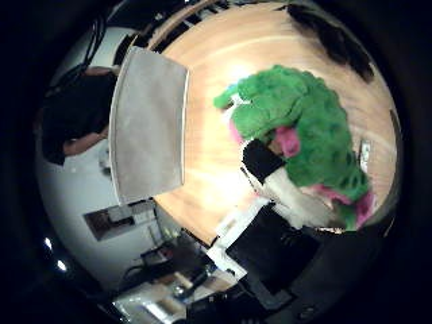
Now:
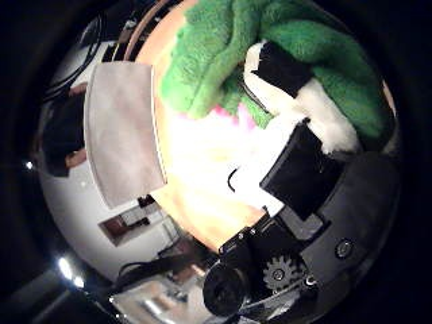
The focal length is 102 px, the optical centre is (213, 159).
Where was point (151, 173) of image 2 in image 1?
[172, 173]
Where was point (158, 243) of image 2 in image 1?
[141, 245]
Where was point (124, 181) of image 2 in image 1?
[145, 177]
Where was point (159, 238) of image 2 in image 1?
[143, 239]
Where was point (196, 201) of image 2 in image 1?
[219, 204]
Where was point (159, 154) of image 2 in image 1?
[183, 156]
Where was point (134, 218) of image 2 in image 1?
[120, 215]
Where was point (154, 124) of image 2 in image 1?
[183, 127]
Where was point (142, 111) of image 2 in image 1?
[174, 110]
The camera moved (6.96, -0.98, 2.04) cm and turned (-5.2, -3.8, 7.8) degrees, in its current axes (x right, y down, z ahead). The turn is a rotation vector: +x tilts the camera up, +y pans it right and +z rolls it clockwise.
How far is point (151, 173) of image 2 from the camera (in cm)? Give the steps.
Same point in image 1: (172, 173)
Lens distortion: too large to triangulate
Depth by eye ≈ 22.2 cm
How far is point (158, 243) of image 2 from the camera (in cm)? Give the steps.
Same point in image 1: (141, 245)
Lens distortion: too large to triangulate
Depth by eye ≈ 275.0 cm
